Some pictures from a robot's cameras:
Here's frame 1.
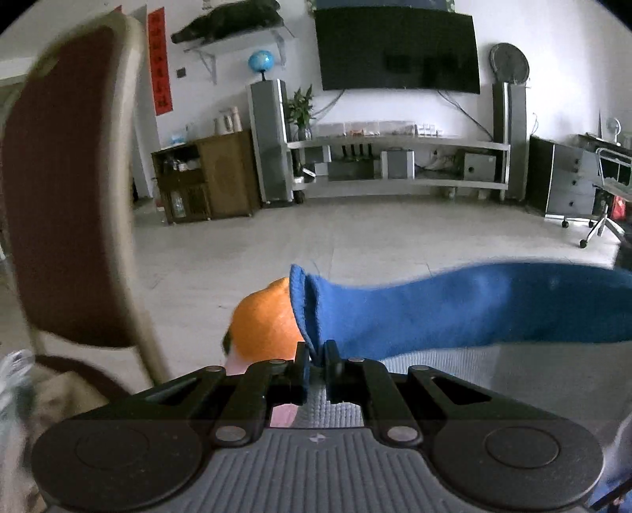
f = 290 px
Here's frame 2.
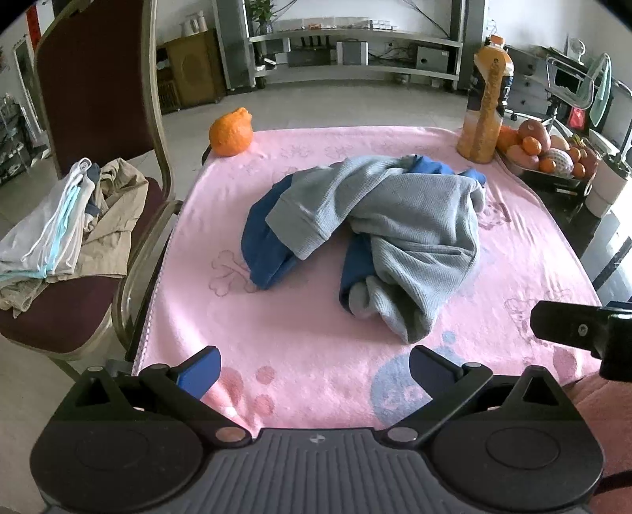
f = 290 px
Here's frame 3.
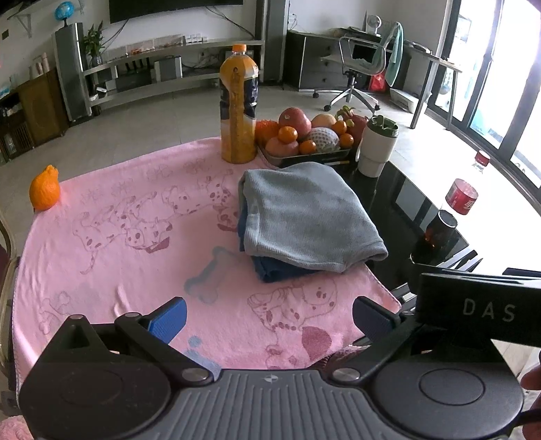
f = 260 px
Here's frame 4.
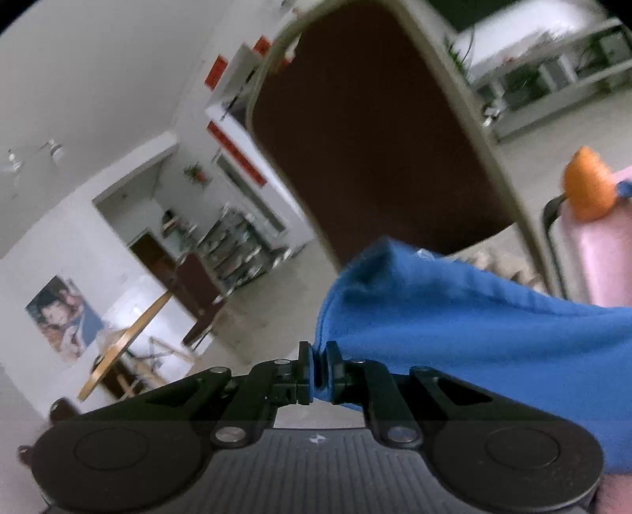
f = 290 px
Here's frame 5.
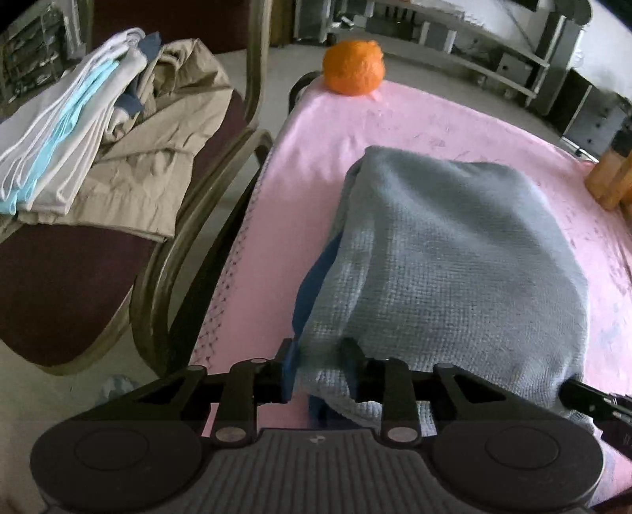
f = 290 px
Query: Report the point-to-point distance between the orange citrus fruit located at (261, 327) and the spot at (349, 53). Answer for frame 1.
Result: About 2.1 m
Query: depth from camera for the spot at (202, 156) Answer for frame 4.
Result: About 3.5 m
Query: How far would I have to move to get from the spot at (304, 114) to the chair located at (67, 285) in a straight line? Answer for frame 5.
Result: About 0.3 m
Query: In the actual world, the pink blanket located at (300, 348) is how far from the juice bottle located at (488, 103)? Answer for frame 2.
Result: About 0.6 m
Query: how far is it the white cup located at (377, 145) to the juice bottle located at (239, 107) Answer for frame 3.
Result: About 0.3 m
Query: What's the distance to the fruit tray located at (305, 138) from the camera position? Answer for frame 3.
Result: About 0.6 m
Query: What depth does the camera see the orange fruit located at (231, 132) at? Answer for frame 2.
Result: About 0.5 m
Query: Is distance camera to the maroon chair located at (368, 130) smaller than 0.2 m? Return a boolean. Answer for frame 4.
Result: False
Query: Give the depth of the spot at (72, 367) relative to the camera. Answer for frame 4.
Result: About 2.1 m
